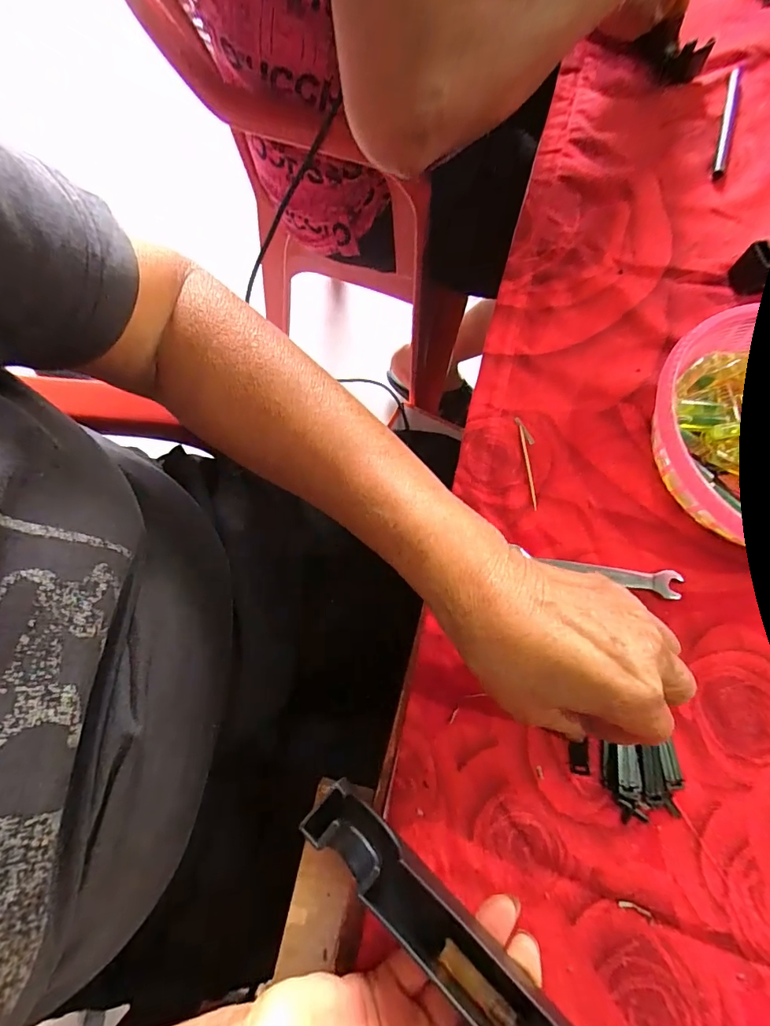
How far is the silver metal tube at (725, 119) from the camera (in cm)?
42.5
